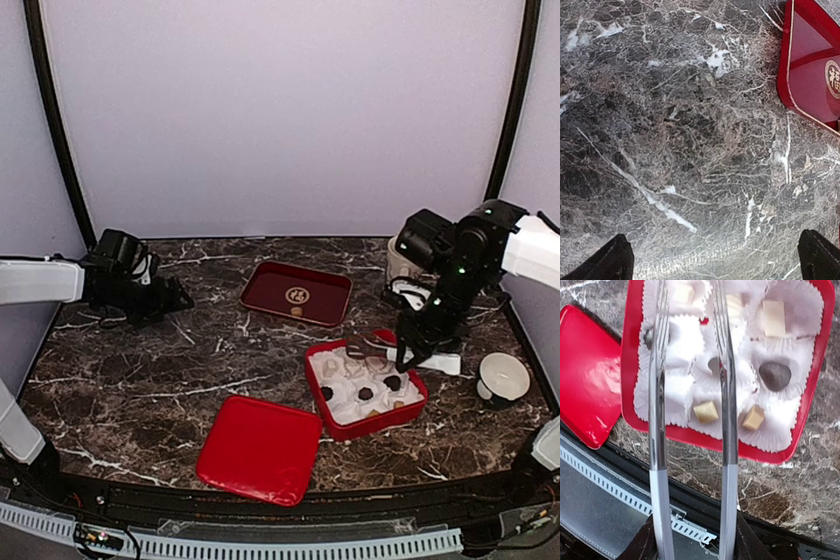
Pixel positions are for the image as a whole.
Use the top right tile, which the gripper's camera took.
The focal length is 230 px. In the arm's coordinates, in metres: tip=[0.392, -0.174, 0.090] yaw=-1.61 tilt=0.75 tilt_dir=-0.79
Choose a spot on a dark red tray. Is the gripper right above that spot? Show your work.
Dark red tray: pixel (824, 45)
Going straight down, the gripper lands at: (661, 210)
Offset right in the image: about 0.225 m
Offset up in the image: about 0.181 m
Image right, in the arm's axes = (cos(yaw), sin(yaw)) = (cos(-1.61), sin(-1.61)) = (-0.039, -0.999)
Image up, in the arm's axes = (-sin(yaw), cos(yaw)) = (0.999, -0.039)
Move = offset right * image right + offset up * image up = 0.225 * (-0.039, -0.999) + 0.181 * (0.999, -0.039) = (0.172, -0.232) m
Target = tip + move = (0.392, -0.174) + (0.172, -0.232) = (0.564, -0.406) m
Length of the move = sqrt(0.172^2 + (-0.232)^2) = 0.289 m
Lined up (within 0.02 m)? 0.289 >= 0.02, so no
